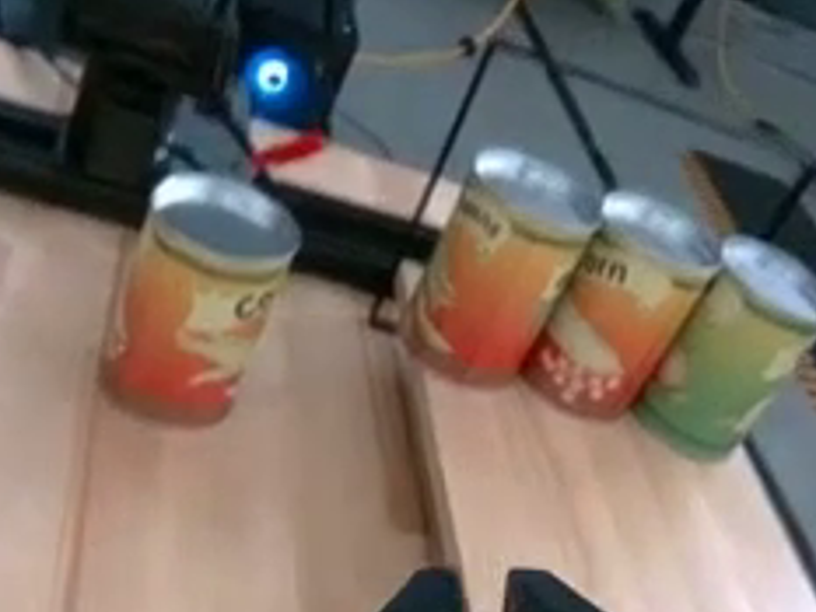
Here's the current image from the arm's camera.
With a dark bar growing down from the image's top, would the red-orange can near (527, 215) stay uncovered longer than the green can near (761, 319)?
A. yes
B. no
B
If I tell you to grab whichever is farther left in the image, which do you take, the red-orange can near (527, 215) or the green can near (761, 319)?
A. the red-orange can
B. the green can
A
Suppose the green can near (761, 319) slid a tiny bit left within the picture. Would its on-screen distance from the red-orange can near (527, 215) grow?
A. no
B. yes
A
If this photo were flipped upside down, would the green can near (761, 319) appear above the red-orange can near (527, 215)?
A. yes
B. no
A
